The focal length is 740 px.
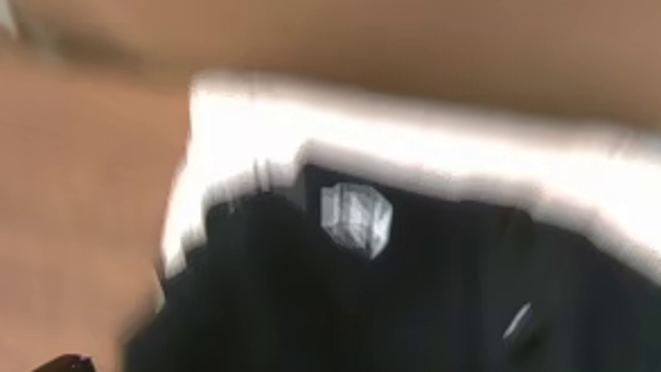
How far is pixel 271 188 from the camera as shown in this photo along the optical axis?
308mm

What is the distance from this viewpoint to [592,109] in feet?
1.191

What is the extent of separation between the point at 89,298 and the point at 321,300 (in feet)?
0.682

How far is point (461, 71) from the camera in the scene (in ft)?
1.190

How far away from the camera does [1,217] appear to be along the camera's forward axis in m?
0.442

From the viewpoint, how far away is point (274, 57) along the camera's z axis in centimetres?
40.8

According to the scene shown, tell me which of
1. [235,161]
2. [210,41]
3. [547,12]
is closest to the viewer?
[547,12]

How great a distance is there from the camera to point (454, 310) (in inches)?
8.97

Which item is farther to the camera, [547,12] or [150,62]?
[150,62]

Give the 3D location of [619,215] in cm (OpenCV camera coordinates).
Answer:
(11.9, 1.2, 29.2)

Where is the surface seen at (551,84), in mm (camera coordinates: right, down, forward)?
(110, -50, 352)

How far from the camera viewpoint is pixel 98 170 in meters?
0.441

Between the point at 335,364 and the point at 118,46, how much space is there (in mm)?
290

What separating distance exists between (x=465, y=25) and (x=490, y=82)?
0.052 meters

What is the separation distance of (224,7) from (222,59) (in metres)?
0.061

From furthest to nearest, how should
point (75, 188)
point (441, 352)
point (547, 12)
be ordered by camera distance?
point (75, 188), point (547, 12), point (441, 352)

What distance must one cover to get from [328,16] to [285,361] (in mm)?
178

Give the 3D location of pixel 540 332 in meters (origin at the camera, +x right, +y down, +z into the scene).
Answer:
(0.065, 0.045, 0.222)

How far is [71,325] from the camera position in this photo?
1.340 feet

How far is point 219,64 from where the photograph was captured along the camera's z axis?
1.427ft

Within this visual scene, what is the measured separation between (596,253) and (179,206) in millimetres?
191

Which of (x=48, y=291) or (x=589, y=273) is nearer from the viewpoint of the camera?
(x=589, y=273)

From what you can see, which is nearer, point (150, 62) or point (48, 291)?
point (48, 291)
